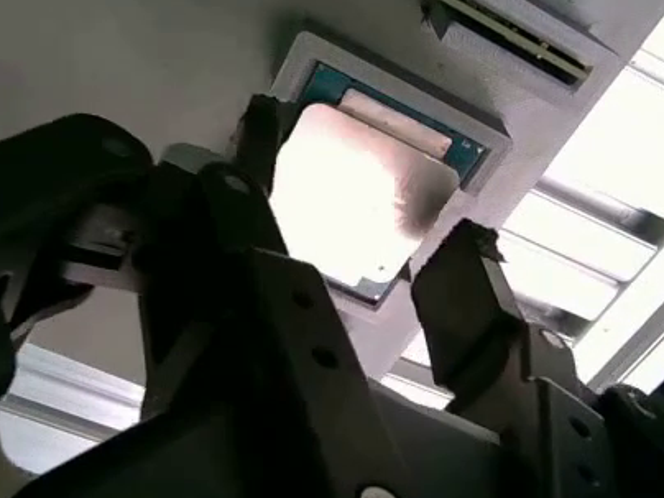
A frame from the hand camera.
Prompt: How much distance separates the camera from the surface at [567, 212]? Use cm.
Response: 18.9cm

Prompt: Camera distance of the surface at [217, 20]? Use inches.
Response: 6.1in

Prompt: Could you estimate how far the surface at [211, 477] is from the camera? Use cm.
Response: 6.6cm

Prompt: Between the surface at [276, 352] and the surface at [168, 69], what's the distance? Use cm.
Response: 10.8cm

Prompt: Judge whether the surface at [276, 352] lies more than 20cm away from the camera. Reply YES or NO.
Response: NO

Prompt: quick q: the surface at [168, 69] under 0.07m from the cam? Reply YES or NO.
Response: NO

